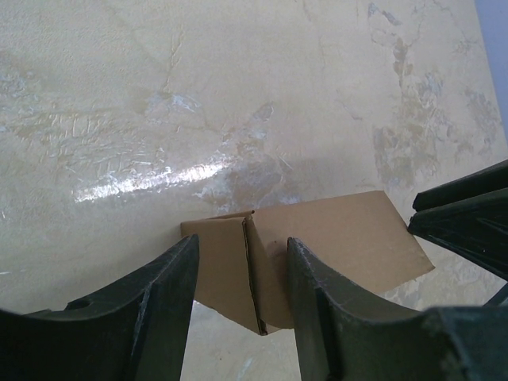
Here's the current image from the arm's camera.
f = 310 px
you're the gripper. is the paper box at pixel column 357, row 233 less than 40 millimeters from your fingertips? no
